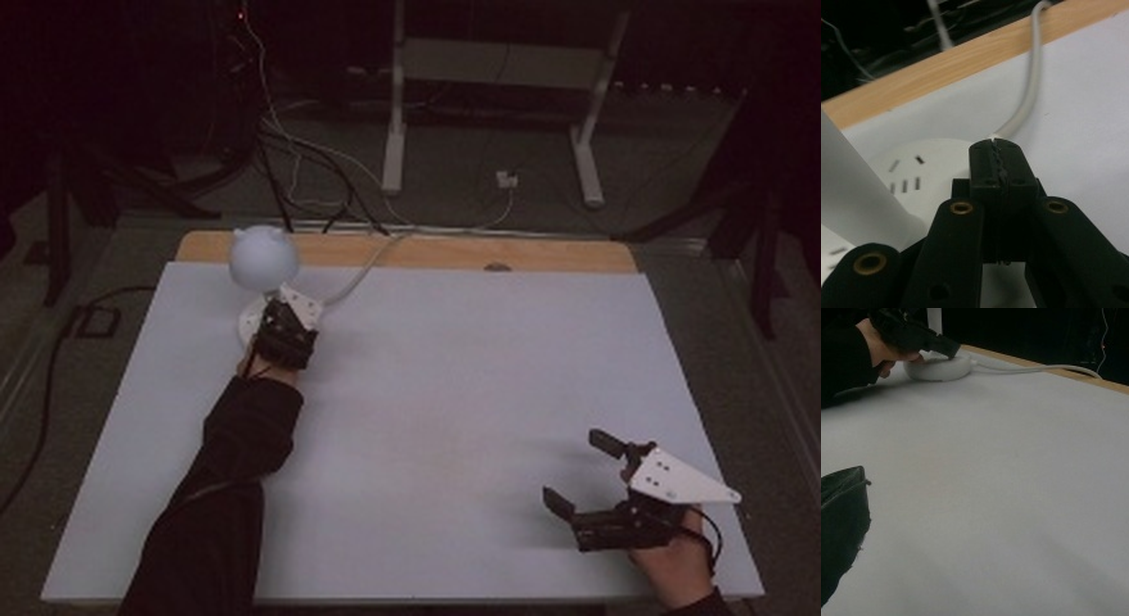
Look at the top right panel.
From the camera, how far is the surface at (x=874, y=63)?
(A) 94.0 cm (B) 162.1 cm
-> (B) 162.1 cm
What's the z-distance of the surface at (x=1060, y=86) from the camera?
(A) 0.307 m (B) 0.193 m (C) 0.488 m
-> (B) 0.193 m
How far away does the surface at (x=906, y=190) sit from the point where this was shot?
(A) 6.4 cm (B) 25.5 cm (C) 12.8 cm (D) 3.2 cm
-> (C) 12.8 cm
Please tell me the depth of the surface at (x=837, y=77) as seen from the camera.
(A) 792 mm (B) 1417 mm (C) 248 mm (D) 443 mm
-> (B) 1417 mm
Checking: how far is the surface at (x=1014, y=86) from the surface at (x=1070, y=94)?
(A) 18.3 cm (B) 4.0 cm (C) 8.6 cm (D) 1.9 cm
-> (B) 4.0 cm
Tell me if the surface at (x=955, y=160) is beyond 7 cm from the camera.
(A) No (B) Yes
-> (B) Yes
